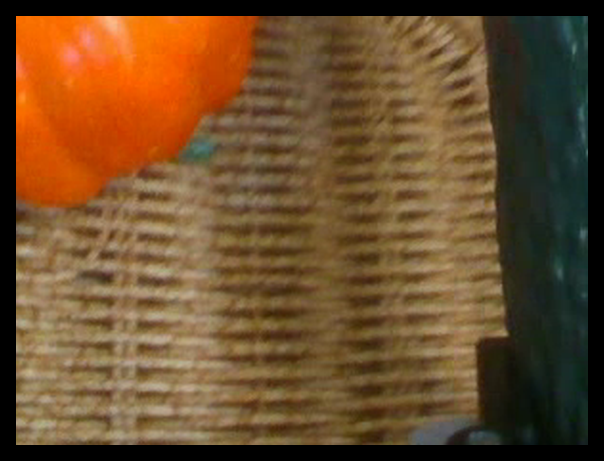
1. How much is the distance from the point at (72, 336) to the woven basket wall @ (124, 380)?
0.015 m.
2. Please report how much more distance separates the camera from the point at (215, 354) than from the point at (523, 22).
0.113 m.
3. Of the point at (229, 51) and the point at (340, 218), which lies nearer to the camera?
The point at (229, 51).
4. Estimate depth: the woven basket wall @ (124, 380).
0.254 m.
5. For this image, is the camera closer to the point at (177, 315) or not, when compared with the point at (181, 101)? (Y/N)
N.
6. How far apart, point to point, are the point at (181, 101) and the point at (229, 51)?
0.015 m.
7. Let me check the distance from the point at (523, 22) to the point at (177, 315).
0.136 m.
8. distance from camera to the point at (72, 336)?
0.256 m.
